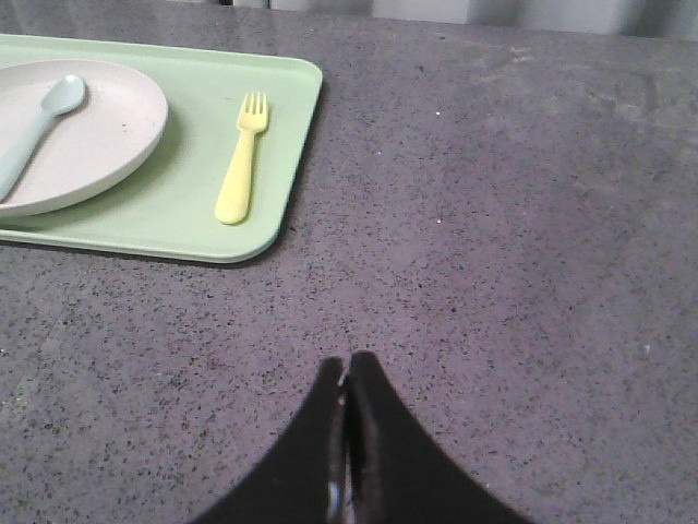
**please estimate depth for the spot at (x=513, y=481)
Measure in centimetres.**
26.4 cm.

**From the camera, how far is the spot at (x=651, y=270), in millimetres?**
362 mm.

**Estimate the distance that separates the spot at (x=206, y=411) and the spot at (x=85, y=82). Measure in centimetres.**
34.2 cm.

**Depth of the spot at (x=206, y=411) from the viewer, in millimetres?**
285 mm.

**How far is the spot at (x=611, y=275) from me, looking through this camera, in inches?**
14.1 in.

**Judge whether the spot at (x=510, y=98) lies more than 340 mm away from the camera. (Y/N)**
Y.

